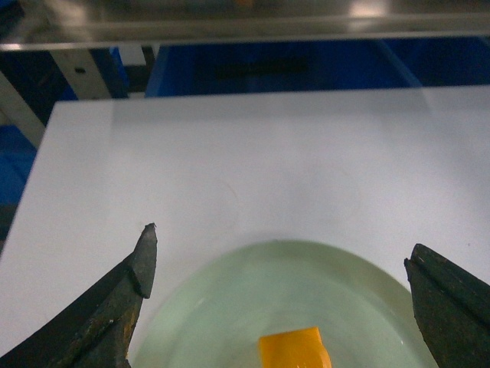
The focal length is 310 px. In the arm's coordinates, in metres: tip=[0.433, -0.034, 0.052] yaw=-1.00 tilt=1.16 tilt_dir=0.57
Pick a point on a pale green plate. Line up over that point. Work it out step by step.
Pale green plate: at (278, 287)
Going straight down, the gripper lands at: (269, 330)
Error right in the image ≈ 0.006 m
Error up in the image ≈ 0.025 m
Image right, in the arm's axes = (cos(yaw), sin(yaw)) = (cos(-1.00), sin(-1.00)) = (0.540, -0.841)
Image up, in the arm's axes = (-sin(yaw), cos(yaw)) = (0.841, 0.540)
Move = error right × image right + error up × image up = 0.006 × (0.540, -0.841) + 0.025 × (0.841, 0.540) = (0.024, 0.008) m
New position = tip + move = (0.433, -0.034) + (0.024, 0.008) = (0.457, -0.026) m
Length of the move = √(0.024² + 0.008²) = 0.025 m
Already lined up (within 0.02 m)? 0.025 ≥ 0.02, so no
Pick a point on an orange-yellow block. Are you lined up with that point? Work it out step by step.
Orange-yellow block: at (293, 349)
Going straight down, the gripper lands at: (269, 330)
Error right in the image ≈ 0.008 m
Error up in the image ≈ -0.018 m
Image right, in the arm's axes = (cos(yaw), sin(yaw)) = (cos(-1.00), sin(-1.00)) = (0.540, -0.841)
Image up, in the arm's axes = (-sin(yaw), cos(yaw)) = (0.841, 0.540)
Move = error right × image right + error up × image up = 0.008 × (0.540, -0.841) + (-0.018) × (0.841, 0.540) = (-0.011, -0.016) m
New position = tip + move = (0.433, -0.034) + (-0.011, -0.016) = (0.422, -0.050) m
Length of the move = √((-0.011)² + (-0.016)²) = 0.019 m
Lined up (within 0.02 m)? 0.019 < 0.02, so yes
